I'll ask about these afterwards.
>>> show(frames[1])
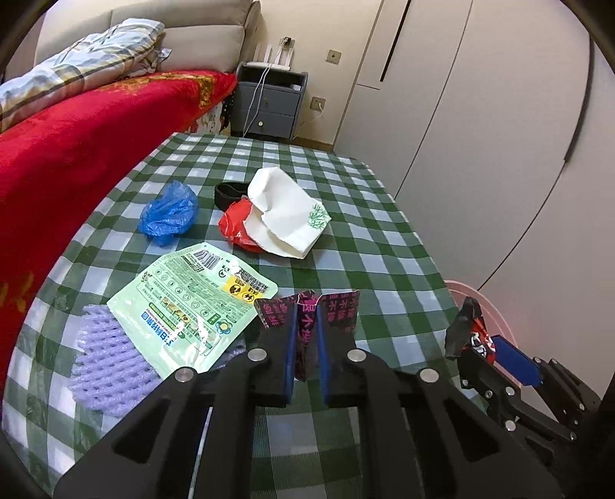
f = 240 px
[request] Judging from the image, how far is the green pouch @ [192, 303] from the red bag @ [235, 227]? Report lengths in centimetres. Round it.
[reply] 9 centimetres
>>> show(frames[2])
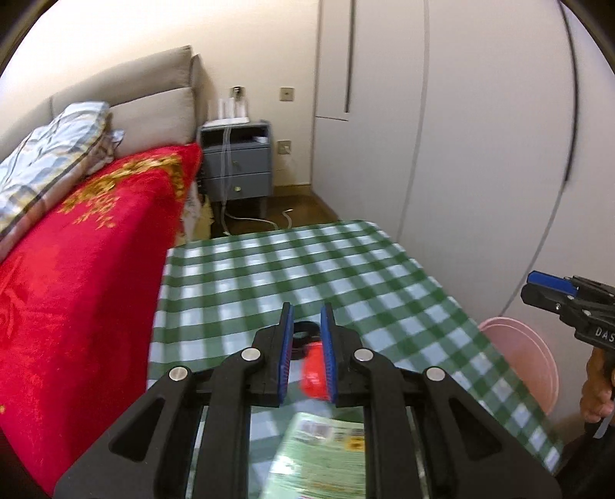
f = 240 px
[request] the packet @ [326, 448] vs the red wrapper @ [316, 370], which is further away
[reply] the red wrapper
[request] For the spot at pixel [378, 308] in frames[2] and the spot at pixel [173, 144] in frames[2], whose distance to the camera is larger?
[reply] the spot at pixel [173, 144] in frames[2]
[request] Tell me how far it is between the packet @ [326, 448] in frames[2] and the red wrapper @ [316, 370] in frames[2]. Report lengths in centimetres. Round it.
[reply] 9 centimetres
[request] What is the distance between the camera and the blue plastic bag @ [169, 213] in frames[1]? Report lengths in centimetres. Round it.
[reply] 21 centimetres
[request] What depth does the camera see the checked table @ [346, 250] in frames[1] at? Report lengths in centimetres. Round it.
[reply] 28 centimetres
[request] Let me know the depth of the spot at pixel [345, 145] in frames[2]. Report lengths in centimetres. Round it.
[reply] 101 centimetres
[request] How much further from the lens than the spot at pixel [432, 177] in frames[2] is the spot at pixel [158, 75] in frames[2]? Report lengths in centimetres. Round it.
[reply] 12 centimetres
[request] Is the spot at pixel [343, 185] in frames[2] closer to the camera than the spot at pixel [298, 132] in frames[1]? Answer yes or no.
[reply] yes
